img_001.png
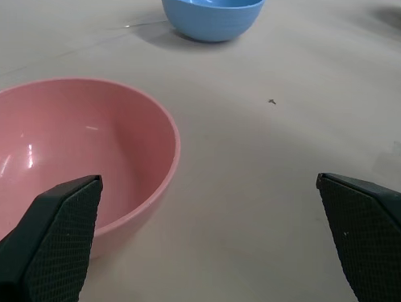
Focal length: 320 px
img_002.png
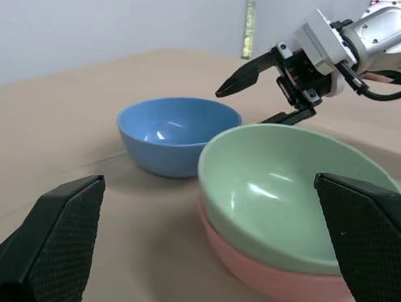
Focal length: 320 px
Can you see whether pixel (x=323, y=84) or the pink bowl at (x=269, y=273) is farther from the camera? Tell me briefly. pixel (x=323, y=84)
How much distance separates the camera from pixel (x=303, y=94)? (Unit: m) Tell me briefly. Close to 0.335 meters.
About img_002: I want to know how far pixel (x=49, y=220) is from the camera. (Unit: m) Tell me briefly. 0.066 meters from the camera.
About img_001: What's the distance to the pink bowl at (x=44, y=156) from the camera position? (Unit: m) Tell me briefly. About 0.212 meters.
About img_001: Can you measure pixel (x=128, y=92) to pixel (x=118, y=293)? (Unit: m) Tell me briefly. That's roughly 0.124 meters.
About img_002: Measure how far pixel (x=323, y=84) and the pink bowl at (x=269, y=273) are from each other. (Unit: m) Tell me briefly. 0.226 meters
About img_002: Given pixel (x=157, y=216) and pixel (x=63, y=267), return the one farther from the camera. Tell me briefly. Pixel (x=157, y=216), by depth.
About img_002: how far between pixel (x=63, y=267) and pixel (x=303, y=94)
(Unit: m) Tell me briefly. approx 0.312 meters
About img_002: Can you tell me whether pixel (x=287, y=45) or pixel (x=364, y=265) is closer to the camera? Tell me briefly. It looks like pixel (x=364, y=265) is nearer.
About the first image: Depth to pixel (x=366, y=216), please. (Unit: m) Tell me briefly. 0.080 meters, roughly.
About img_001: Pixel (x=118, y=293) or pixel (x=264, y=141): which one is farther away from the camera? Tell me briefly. I'd go with pixel (x=264, y=141).
